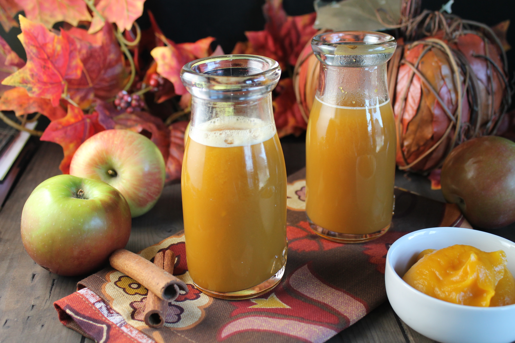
teleop here, will the green apple at pixel (74, 224) fit between the pads at 3.1 cm open?

No.

teleop here, will the glass milk bottle at pixel (350, 138) fit between the pads at 3 cm open?

No.

teleop here, will the tall glass bottle at pixel (234, 178) fit between the pads at 9 cm open?

Yes.

